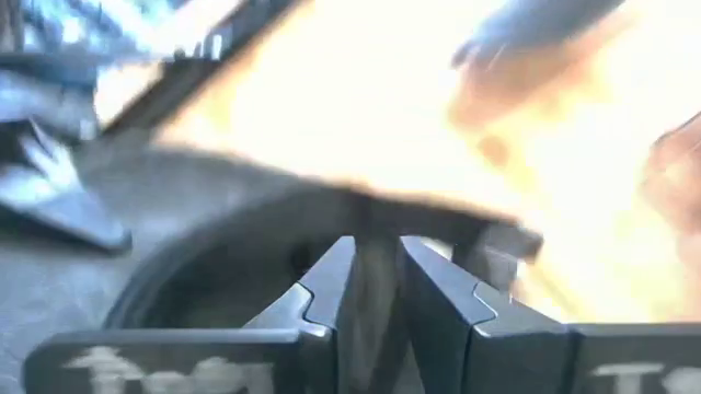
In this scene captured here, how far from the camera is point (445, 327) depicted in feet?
0.24

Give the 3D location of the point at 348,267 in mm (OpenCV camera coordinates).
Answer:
(0, 16, 82)

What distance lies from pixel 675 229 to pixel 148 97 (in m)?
0.61

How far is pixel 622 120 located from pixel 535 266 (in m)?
0.14

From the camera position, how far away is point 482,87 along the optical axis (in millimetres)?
355

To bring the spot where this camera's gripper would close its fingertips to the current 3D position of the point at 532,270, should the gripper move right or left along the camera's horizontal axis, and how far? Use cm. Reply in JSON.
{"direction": "right", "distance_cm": 13.6}

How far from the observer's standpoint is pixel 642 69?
0.997 ft

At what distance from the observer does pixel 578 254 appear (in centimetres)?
27.5

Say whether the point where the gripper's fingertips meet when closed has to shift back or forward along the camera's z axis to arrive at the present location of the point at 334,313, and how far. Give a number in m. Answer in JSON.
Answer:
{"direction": "back", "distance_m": 0.048}

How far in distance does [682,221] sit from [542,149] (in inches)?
4.30

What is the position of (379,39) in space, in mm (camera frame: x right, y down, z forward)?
(36, -190, 426)

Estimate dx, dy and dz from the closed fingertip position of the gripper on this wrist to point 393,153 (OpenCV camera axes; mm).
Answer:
(35, -64, 256)

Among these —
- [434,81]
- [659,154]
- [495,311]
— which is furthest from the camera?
[434,81]

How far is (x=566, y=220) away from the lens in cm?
28.6

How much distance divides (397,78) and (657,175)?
0.25 meters

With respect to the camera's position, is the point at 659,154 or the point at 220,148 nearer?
the point at 659,154

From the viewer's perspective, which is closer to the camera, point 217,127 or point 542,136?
point 542,136

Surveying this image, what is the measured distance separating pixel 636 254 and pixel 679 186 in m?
0.06

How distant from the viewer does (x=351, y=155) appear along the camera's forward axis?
38.2 cm

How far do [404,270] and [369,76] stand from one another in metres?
0.35

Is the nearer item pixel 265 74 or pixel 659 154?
pixel 659 154

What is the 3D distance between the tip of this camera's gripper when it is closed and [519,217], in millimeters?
233

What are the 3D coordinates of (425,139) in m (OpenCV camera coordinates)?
(0.076, -0.059, 0.358)

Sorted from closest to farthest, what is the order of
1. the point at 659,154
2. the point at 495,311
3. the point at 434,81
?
the point at 495,311, the point at 659,154, the point at 434,81

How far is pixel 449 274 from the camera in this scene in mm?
79

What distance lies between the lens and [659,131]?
283 mm

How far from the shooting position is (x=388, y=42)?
42.0 centimetres
